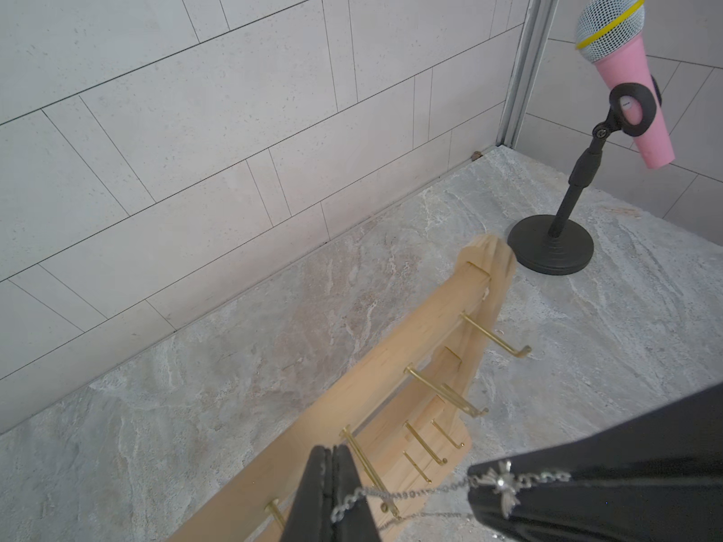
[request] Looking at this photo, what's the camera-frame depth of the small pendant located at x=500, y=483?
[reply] 90 millimeters
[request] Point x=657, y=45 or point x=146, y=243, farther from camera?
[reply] Point x=657, y=45
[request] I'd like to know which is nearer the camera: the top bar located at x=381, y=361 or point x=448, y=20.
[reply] The top bar located at x=381, y=361
